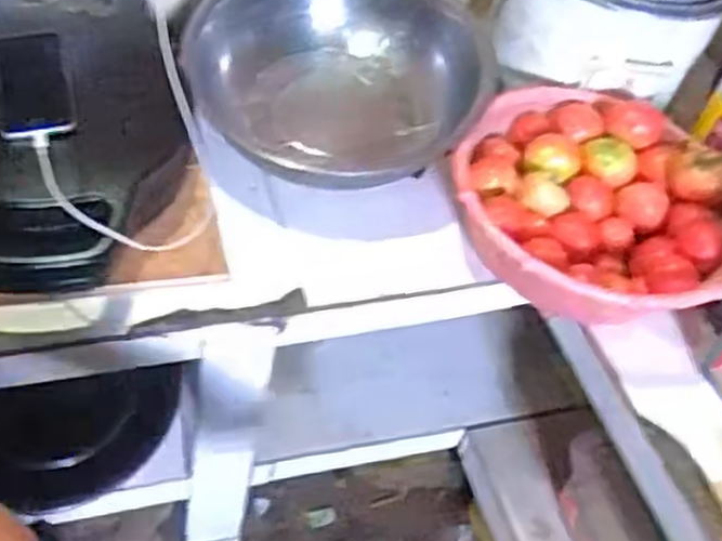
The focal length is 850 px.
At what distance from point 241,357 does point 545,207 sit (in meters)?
0.380

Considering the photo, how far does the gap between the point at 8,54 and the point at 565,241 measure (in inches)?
26.18

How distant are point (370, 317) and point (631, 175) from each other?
0.356 meters

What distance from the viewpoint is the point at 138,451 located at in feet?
3.576

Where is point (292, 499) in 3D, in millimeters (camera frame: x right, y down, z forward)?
(-125, 388, 1536)

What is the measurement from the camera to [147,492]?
116.2cm

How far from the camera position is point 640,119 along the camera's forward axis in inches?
41.33

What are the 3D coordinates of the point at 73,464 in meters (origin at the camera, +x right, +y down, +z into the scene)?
(-0.361, 0.238, 1.071)

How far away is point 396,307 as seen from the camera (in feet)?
3.211

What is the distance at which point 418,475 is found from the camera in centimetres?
157.6

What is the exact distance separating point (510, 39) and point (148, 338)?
589 millimetres

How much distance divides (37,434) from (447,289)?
1.766ft

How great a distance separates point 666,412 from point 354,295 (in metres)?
0.340

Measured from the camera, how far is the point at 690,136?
105.1 centimetres

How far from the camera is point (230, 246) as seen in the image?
37.42 inches

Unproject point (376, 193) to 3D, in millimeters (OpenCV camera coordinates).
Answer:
(16, -98, 1051)

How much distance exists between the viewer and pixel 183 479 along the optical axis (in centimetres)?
116.5

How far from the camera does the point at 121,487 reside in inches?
42.71
